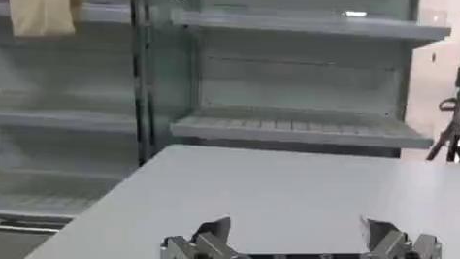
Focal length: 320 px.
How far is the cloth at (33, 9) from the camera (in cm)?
97.6
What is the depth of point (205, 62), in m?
1.390
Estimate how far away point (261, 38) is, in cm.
136.2
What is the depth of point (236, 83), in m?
1.409
